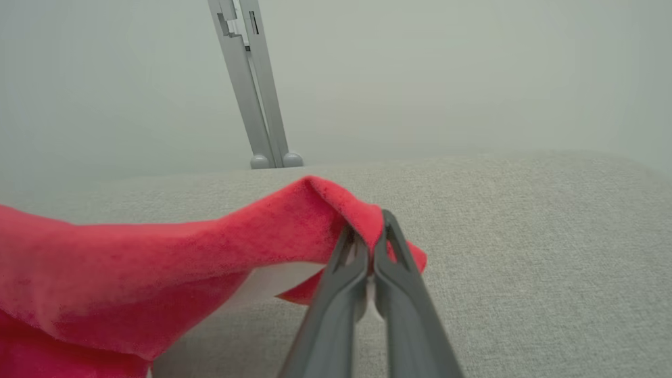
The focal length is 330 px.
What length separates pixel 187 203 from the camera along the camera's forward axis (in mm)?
345

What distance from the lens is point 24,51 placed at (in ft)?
2.029

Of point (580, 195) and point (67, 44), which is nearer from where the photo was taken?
point (580, 195)

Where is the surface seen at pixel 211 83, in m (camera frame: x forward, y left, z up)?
(0.629, 0.226, 0.192)

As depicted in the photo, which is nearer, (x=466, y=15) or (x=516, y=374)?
(x=516, y=374)

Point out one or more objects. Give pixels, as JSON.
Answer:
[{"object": "red garment", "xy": [129, 270]}]

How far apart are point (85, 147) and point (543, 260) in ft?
2.773

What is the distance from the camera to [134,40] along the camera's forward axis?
595mm

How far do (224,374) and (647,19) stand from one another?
771mm

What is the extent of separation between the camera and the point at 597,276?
21.7 centimetres

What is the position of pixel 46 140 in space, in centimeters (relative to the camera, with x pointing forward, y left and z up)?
(72.0, 60.0, 10.1)

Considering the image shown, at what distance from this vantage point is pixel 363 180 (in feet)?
1.162

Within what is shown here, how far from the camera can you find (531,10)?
522 mm

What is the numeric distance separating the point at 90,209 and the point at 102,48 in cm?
40.0

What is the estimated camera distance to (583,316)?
7.65 inches

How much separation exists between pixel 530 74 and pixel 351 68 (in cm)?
32.0

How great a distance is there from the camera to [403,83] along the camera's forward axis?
0.604 metres

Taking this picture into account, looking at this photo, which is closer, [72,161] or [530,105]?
[530,105]
